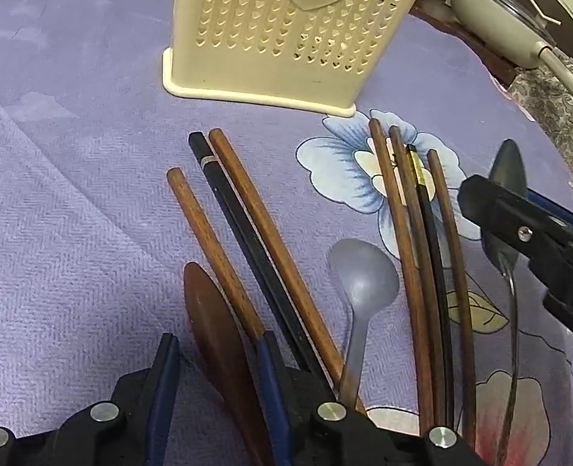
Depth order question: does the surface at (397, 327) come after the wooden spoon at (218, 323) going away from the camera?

Yes.

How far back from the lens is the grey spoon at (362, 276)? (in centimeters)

I'd estimate 17.0 centimeters.

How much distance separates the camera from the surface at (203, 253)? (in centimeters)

Its depth is about 14.9 centimeters.

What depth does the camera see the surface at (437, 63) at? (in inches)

Around 15.8 inches.

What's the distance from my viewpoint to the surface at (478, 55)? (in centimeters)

It's about 67.3 centimeters away.

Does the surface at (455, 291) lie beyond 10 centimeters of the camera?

Yes.

